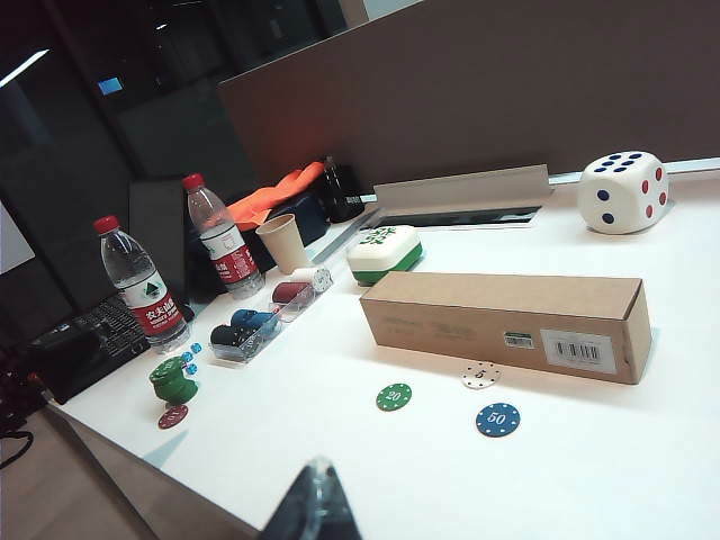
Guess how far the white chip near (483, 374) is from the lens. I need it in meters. 0.508
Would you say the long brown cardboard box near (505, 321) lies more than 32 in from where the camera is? No.
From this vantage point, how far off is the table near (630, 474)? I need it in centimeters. 36.4
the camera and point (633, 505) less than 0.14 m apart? No.
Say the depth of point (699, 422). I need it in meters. 0.381
